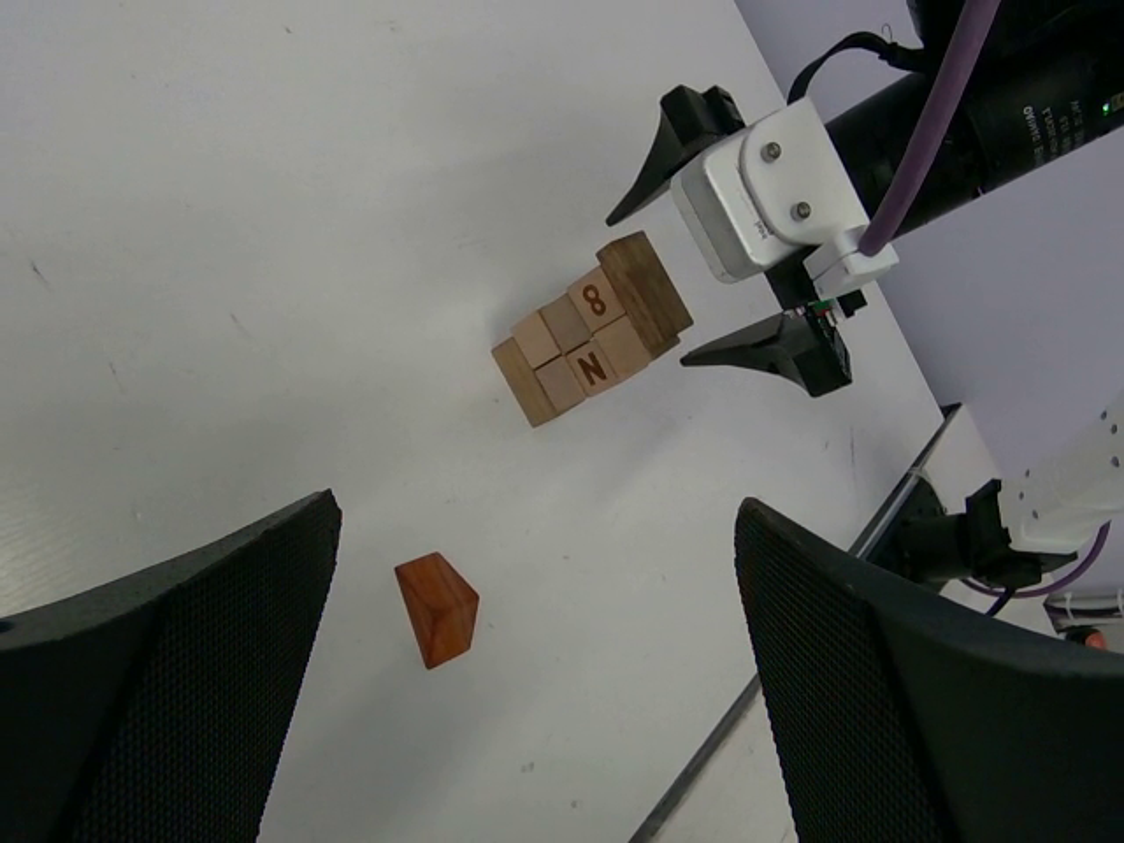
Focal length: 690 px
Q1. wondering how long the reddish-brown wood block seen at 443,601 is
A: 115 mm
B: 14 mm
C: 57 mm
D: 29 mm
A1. C

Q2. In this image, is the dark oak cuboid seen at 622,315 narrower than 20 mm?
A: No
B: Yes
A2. A

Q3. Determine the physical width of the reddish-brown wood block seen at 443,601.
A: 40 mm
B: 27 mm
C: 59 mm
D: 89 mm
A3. A

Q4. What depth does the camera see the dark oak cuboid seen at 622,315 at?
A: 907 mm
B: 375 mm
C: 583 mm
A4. B

